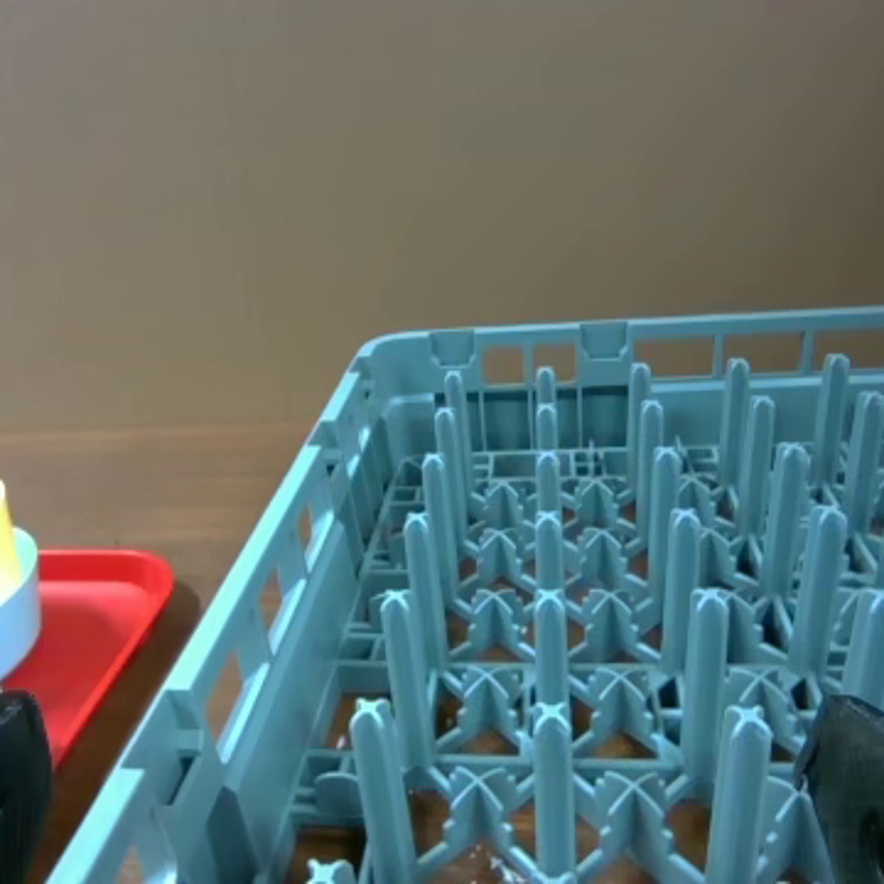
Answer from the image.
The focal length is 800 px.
the grey rack at (759, 566) fingertip range: 0.329 m
